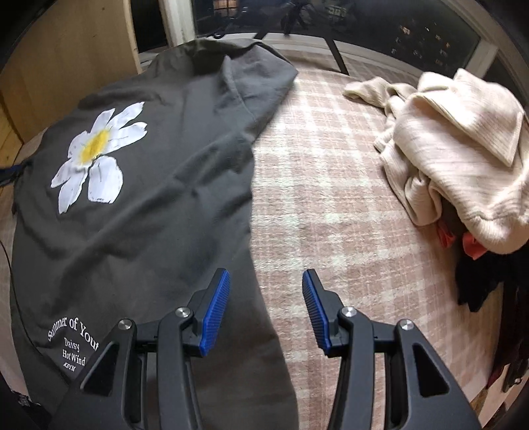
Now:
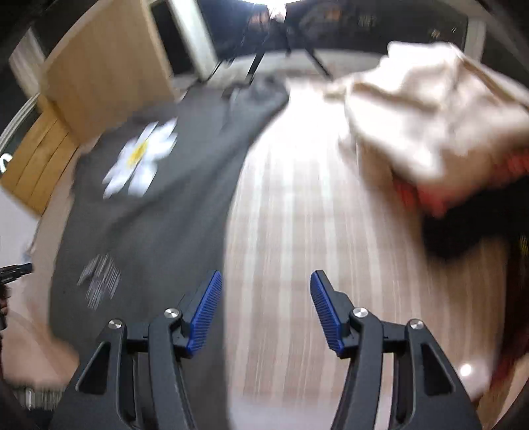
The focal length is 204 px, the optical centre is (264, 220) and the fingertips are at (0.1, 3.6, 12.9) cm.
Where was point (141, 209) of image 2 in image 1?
[117, 223]
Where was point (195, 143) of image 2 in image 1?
[180, 133]
